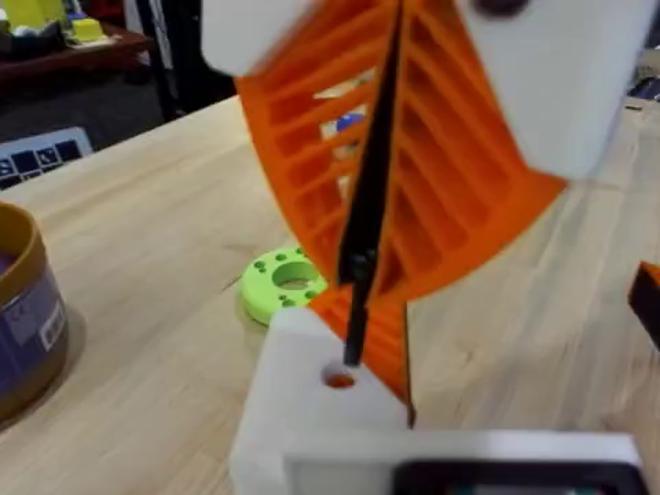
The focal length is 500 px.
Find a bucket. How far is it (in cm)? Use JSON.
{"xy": [0, 330], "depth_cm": 28.3}
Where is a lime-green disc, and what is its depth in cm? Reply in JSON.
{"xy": [286, 281], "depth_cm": 43.1}
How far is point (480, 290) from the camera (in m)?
0.438
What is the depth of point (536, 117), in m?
0.101
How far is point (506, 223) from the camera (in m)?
0.119
